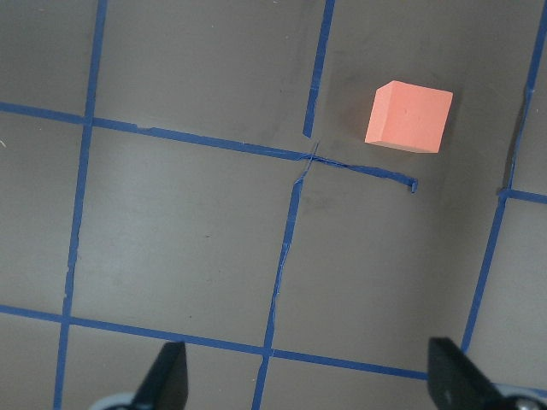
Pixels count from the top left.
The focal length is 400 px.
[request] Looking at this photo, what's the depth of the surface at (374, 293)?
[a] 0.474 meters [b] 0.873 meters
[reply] [a]
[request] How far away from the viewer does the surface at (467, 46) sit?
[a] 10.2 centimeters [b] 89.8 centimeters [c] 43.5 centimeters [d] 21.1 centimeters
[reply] [c]
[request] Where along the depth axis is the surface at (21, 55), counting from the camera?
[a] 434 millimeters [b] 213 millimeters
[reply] [a]
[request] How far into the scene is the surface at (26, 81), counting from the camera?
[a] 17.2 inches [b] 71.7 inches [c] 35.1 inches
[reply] [a]
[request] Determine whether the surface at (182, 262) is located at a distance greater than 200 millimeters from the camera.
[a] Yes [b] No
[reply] [a]
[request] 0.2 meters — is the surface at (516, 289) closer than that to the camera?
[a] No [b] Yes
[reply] [a]
